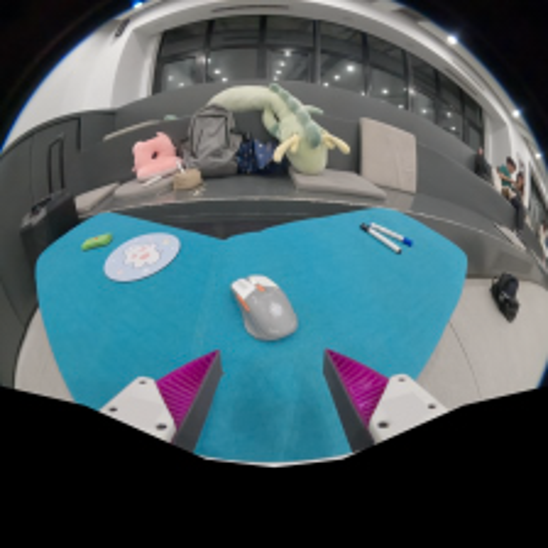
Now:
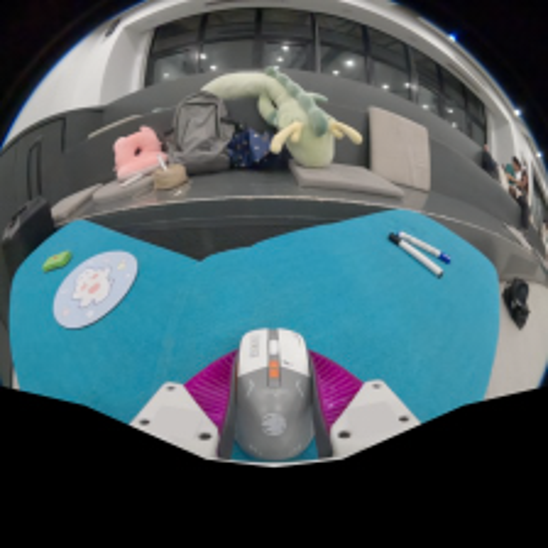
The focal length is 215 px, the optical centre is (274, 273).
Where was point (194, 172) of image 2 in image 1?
[207, 176]
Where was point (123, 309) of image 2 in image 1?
[172, 268]
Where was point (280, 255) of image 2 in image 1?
[280, 237]
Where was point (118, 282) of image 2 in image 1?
[166, 252]
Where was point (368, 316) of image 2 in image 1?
[335, 270]
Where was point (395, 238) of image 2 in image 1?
[365, 227]
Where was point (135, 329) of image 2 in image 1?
[186, 276]
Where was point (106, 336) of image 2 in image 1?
[162, 282]
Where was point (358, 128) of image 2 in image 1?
[347, 140]
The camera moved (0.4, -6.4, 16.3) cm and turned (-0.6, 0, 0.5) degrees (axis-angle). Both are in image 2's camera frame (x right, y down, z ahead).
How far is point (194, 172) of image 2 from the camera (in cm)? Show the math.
Same point in image 1: (207, 176)
Lens distortion: too large to triangulate
Depth by eye ≈ 87.1 cm
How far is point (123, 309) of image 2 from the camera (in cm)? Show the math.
Same point in image 1: (172, 268)
Lens distortion: too large to triangulate
Depth by eye ≈ 23.4 cm
